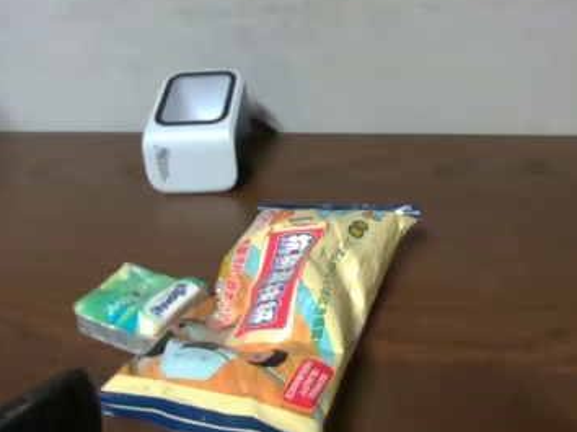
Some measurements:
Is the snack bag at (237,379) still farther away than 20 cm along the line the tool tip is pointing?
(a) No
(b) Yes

a

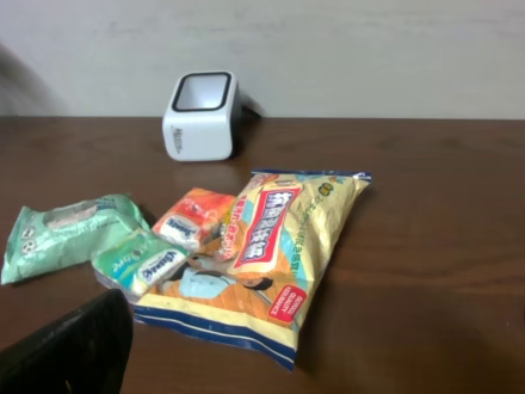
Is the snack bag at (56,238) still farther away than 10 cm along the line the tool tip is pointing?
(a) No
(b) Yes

b

